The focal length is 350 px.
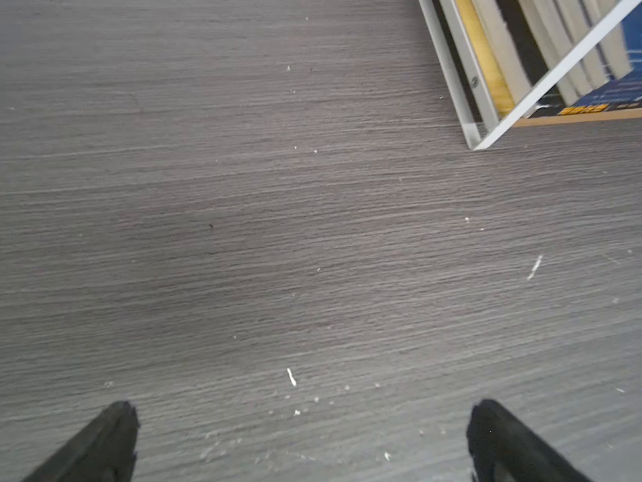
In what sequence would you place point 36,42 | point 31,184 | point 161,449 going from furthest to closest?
1. point 36,42
2. point 31,184
3. point 161,449

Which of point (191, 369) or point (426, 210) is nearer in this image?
point (191, 369)

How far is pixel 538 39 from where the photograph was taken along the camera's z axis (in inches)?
9.71

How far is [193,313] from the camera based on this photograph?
20.8cm

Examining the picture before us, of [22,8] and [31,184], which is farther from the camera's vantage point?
[22,8]

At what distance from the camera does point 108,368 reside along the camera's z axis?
0.627 feet

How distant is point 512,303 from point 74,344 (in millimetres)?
275

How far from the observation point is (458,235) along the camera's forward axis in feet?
0.842

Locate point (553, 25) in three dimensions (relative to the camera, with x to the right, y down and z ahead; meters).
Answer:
(0.157, -0.137, 0.240)

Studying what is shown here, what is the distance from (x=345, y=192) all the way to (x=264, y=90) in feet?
0.327

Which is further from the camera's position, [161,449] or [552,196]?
[552,196]

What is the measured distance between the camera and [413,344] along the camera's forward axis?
22.7cm

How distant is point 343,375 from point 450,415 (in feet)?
0.223

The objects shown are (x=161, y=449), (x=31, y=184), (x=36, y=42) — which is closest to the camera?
(x=161, y=449)

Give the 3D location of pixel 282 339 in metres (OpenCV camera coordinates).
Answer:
(-0.024, 0.055, 0.213)

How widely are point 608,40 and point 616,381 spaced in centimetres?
20.3

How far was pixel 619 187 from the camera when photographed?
0.297m

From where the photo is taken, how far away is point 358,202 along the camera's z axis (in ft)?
0.821

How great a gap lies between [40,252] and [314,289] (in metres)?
0.169

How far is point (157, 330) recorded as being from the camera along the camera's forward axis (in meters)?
0.201

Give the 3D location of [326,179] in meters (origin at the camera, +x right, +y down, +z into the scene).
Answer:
(0.003, -0.042, 0.251)

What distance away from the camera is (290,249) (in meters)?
0.231

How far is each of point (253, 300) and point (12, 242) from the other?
150 millimetres
